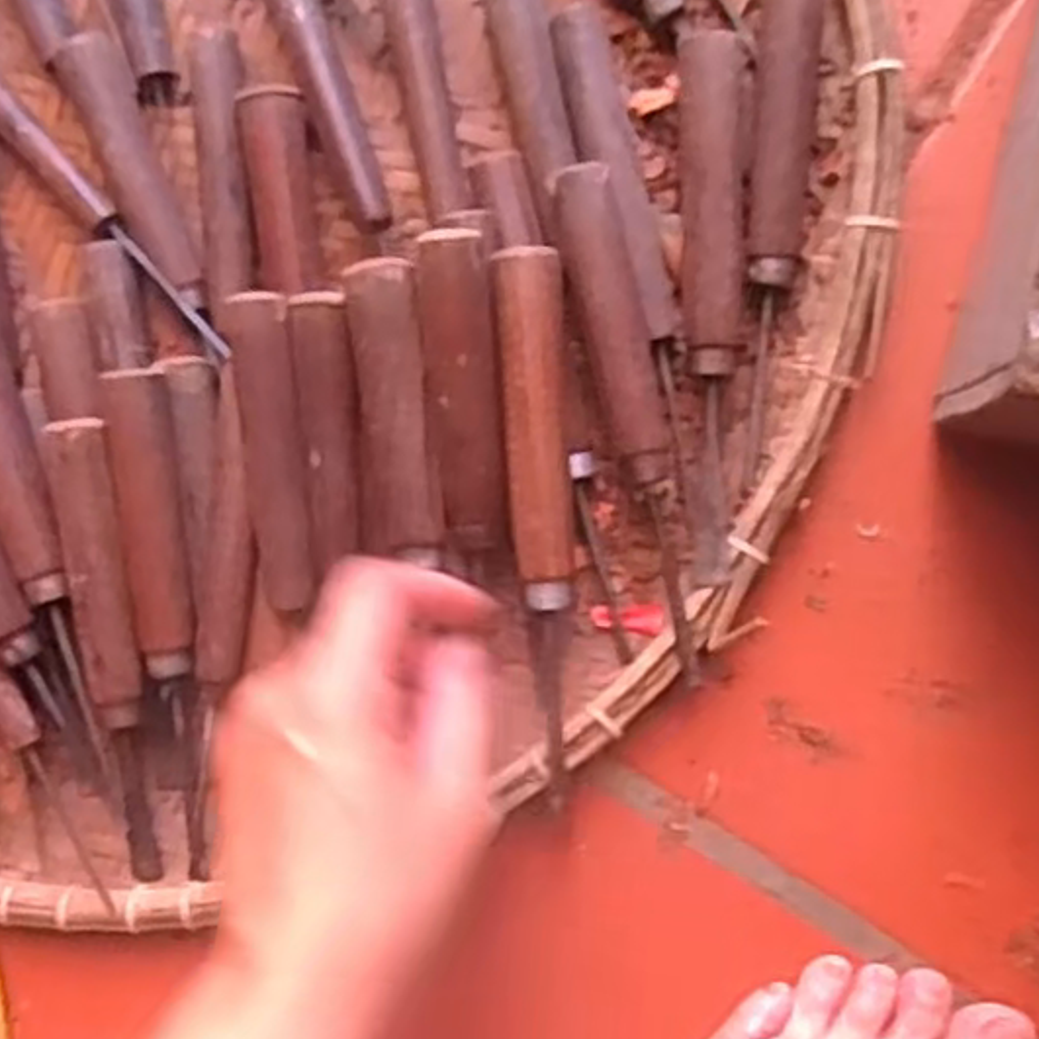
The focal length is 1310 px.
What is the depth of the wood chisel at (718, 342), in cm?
44.2
